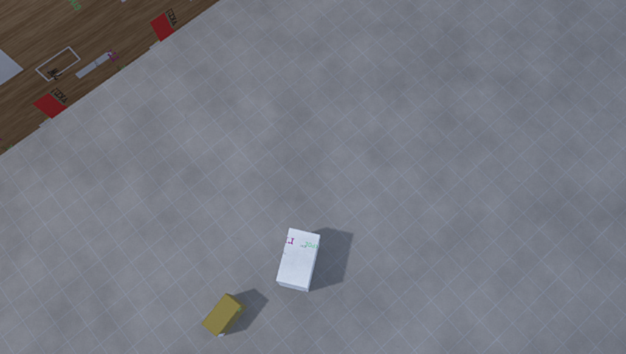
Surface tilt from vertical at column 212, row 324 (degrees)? approx. 90°
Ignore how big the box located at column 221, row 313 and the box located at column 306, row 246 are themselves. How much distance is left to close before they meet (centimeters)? approx. 4.4 centimetres
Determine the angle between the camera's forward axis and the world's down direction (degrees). approx. 16°
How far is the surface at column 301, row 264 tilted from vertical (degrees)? approx. 90°
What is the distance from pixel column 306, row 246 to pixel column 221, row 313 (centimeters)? approx. 11.1 centimetres
